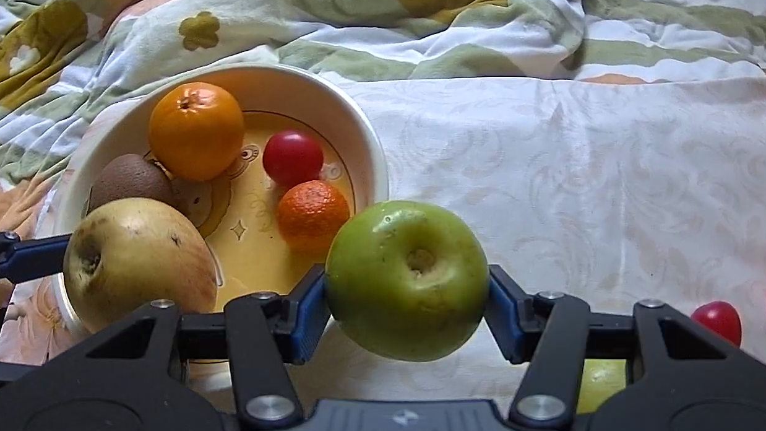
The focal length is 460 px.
Could you work out the distance between the red fruit at (293,157) and the yellow apple at (142,264)? In centimetres, please. Return JSON.
Answer:
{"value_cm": 10.2}
Could you work out the distance between the cream bowl at (364,137) and the kiwi at (130,180)? In centimetres, please. Return JSON.
Answer:
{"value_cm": 12.6}
Could you work out the distance between the green apple at (408,279) and the mandarin at (313,216)? In centimetres, please. Return JSON.
Answer:
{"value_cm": 10.4}
distance from camera to the cream bowl? In centimetres, please. Return JSON.
Answer:
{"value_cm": 23.0}
Who's closer to the camera, the yellow apple at (142,264) or the red fruit? Return JSON.
Answer:
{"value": "yellow apple"}
How wide is the green apple at (408,279), so I know how far to open the claw? In centimetres, please. Return JSON.
Answer:
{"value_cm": 4.3}
What is the depth value of the mandarin? In centimetres, please. Return JSON.
Answer:
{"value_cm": 20.6}
